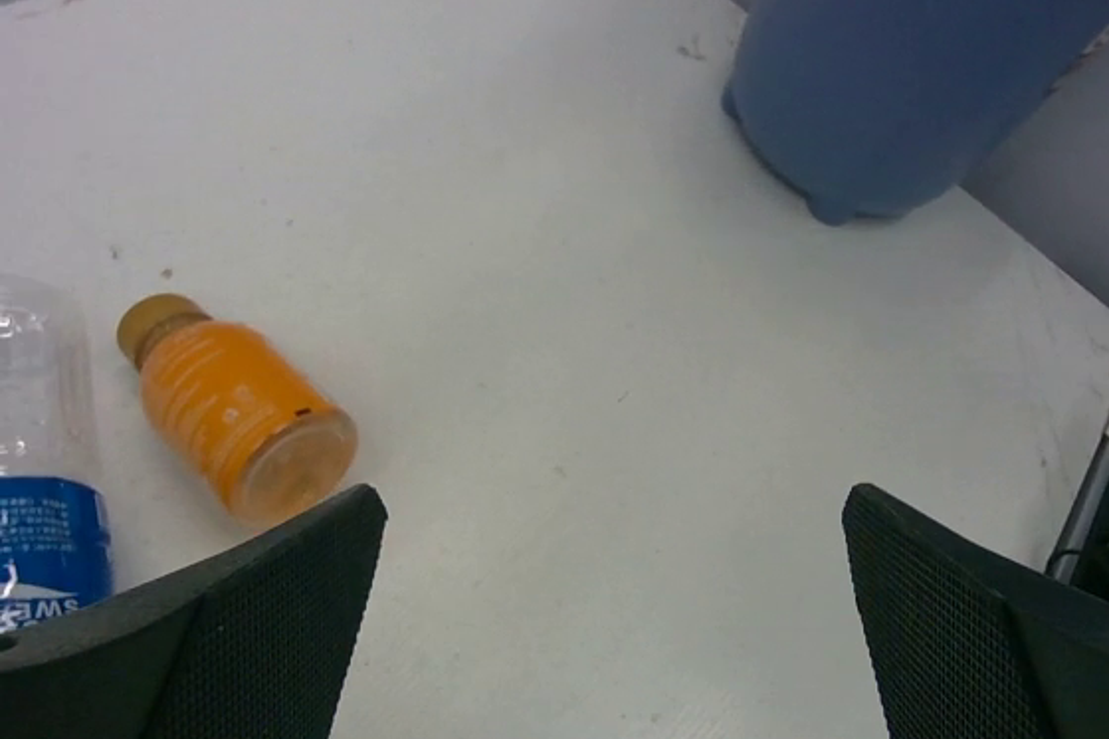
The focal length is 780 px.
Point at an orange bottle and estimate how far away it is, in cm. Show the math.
Pixel: (270, 442)
Edges: (178, 451), (276, 353)
Span in pixels = sqrt((276 - 178)^2 + (451 - 353)^2) = 139 px
Physical span ≈ 5.6 cm
Distance from the camera = focal length * physical span / span in pixels = 780 * 5.6 / 139 = 31.4 cm
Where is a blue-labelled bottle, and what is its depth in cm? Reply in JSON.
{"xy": [54, 533], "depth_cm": 28.5}
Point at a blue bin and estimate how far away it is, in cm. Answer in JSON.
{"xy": [900, 46], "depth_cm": 46.4}
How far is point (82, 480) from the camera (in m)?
0.31
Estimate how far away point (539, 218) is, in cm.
50.1
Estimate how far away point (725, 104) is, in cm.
61.3
